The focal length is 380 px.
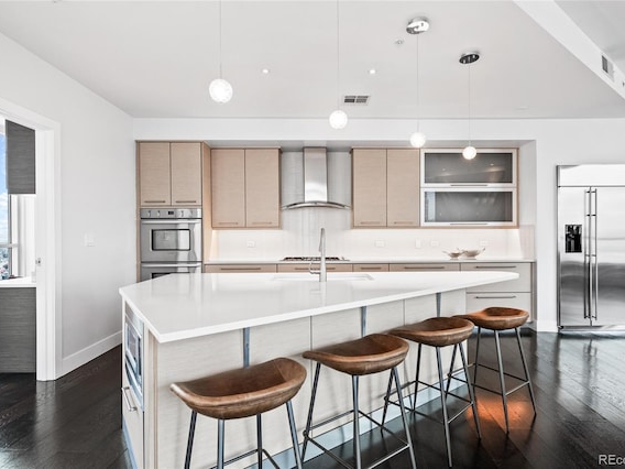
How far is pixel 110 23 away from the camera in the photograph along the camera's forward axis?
2.62 m

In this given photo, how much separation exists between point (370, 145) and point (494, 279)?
2763 mm

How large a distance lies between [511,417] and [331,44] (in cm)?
287

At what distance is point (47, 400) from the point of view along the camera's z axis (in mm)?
2851

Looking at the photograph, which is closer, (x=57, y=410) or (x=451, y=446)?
(x=451, y=446)

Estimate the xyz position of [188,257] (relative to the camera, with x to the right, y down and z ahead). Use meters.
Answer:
(-1.51, 0.27, 4.68)

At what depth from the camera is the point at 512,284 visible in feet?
15.5

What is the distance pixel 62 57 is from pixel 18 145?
96cm

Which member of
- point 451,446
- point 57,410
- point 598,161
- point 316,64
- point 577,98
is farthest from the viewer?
point 598,161

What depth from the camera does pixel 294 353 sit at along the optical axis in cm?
201

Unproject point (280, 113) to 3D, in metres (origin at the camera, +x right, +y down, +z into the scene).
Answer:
(-0.38, -1.42, 4.51)

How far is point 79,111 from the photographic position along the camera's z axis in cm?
367

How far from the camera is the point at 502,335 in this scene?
455 cm

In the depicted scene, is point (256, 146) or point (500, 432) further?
point (256, 146)

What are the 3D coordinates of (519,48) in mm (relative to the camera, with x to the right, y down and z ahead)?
(1587, -1418, 2903)

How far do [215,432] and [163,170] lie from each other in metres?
3.67

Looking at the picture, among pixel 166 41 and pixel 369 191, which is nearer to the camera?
pixel 166 41

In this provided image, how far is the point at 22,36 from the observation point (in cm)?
282

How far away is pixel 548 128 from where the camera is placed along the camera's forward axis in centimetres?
468

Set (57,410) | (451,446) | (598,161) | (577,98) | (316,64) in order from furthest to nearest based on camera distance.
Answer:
(598,161) → (577,98) → (316,64) → (57,410) → (451,446)

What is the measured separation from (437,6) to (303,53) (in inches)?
41.7

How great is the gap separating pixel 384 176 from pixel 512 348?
2507mm

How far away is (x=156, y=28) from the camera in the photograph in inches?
105
